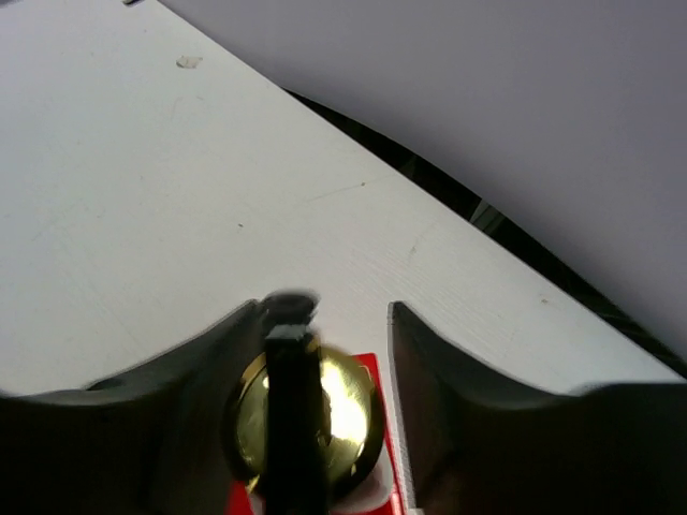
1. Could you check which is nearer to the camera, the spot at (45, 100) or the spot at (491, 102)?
the spot at (491, 102)
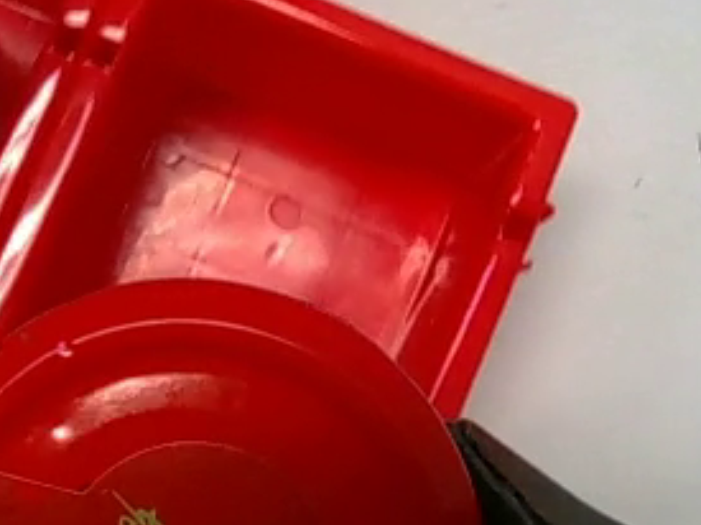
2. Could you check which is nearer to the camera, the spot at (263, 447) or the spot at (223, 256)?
the spot at (263, 447)
